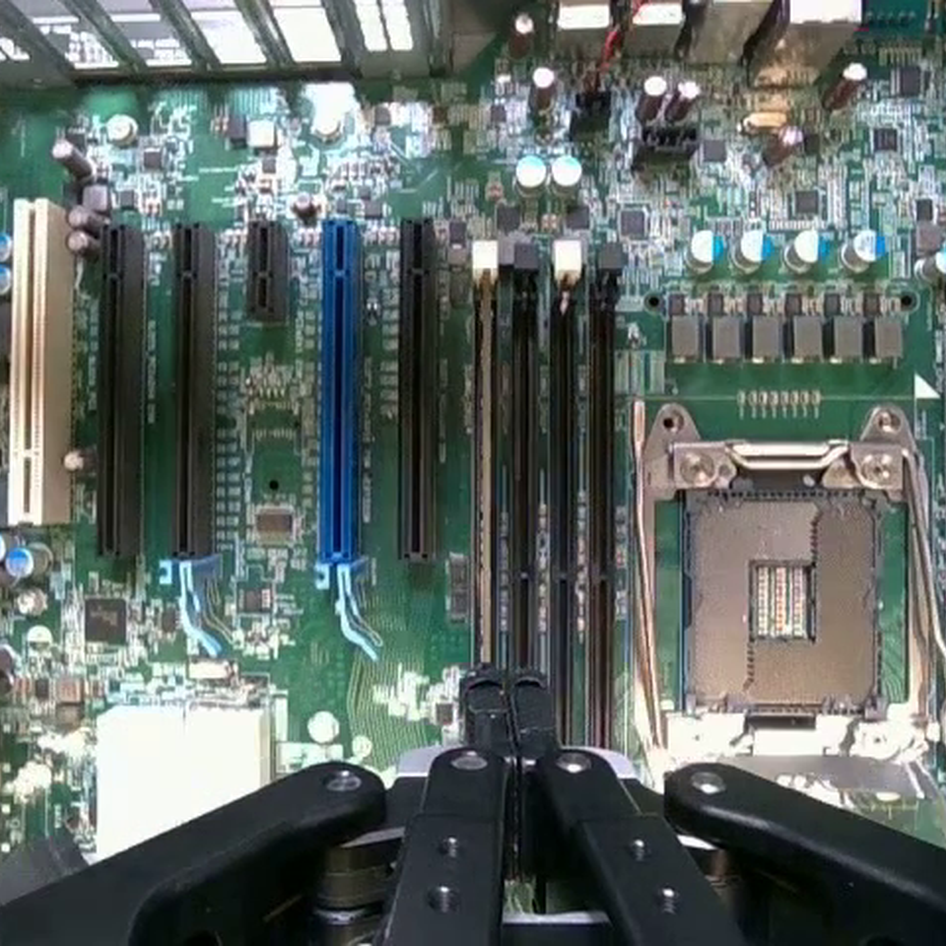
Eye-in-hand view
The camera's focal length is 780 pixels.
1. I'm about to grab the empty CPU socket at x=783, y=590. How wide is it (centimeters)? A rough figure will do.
Best guess: 5 cm.
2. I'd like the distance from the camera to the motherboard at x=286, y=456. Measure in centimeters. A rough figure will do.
The depth is 21 cm.
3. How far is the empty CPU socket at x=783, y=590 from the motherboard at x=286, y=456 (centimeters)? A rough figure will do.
Close to 14 cm.
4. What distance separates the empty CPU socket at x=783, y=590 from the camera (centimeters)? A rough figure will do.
Somewhere near 20 cm.
